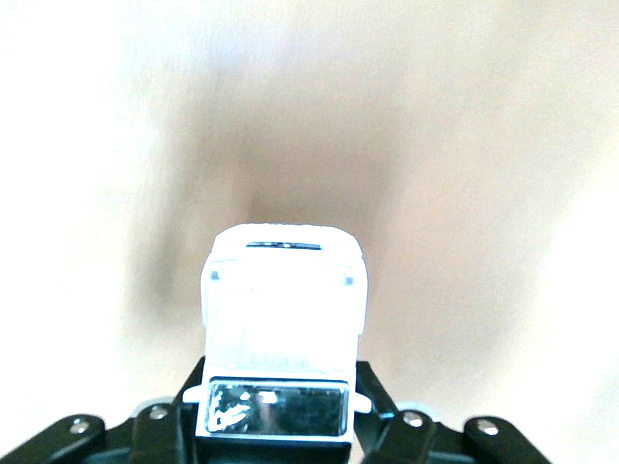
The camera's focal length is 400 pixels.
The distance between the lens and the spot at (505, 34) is 7.0 inches.
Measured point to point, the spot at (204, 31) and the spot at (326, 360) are 5.0 inches apart.
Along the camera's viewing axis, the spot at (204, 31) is 6.0 inches out.
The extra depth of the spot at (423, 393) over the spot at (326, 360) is 4.8 inches.
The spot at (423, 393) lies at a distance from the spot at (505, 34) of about 7.6 inches.
